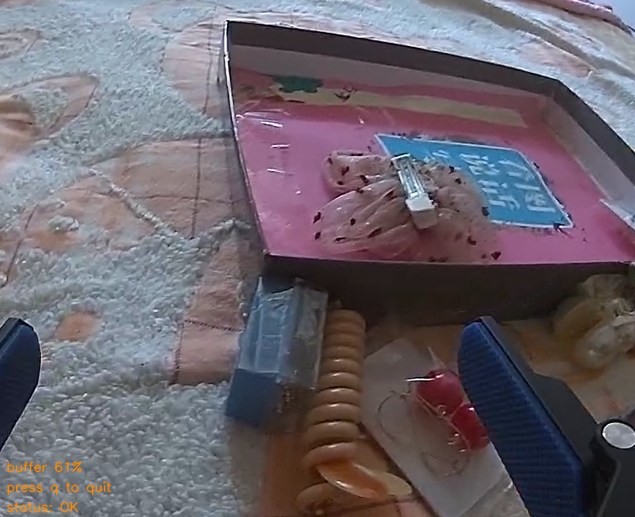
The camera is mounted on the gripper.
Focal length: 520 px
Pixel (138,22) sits 15 inches from the camera.
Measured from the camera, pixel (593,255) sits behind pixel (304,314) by 5 inches.
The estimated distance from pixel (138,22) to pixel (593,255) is 16 inches.
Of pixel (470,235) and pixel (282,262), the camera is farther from pixel (470,235).
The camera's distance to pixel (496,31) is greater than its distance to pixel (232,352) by 17 inches.
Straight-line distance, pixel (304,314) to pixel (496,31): 23 inches.
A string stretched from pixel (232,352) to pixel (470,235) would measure 5 inches.
